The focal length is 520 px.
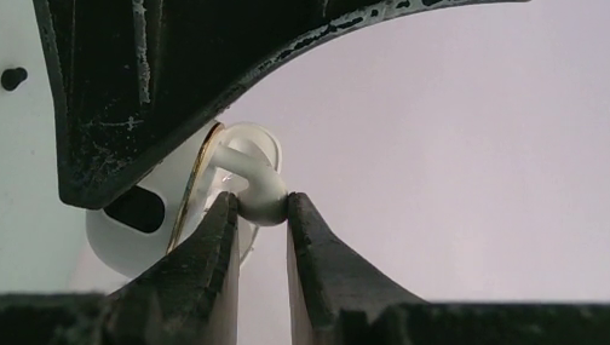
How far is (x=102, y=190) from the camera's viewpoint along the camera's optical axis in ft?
0.44

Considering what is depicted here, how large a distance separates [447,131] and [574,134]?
0.631ft

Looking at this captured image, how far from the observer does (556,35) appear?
0.84m

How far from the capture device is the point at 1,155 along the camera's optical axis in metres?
0.47

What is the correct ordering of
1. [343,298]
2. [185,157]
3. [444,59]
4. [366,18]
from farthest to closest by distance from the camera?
[444,59] > [185,157] > [366,18] > [343,298]

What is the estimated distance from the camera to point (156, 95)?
0.394 ft

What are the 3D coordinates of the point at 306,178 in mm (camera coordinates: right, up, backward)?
(0, -8, -799)

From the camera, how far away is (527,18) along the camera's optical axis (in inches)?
33.27

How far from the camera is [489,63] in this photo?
32.81 inches

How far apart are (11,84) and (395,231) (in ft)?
1.82

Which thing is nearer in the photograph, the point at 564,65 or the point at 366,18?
the point at 366,18

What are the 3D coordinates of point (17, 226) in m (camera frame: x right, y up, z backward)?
(-0.310, -0.059, -0.541)

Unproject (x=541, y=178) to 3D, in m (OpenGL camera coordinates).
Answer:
(0.353, -0.007, -0.812)

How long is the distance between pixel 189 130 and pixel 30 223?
0.54 metres

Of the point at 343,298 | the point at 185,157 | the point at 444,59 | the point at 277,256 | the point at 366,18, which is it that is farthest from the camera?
the point at 444,59

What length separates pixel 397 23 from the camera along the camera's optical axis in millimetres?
841

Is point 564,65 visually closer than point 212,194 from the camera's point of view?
No

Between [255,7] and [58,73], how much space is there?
2.03 inches

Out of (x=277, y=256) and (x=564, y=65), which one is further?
(x=564, y=65)

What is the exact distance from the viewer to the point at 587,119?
82.6 cm

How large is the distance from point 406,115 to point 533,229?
24.9 cm

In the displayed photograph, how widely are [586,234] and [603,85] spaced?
233 millimetres

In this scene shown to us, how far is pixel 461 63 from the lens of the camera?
83.3cm
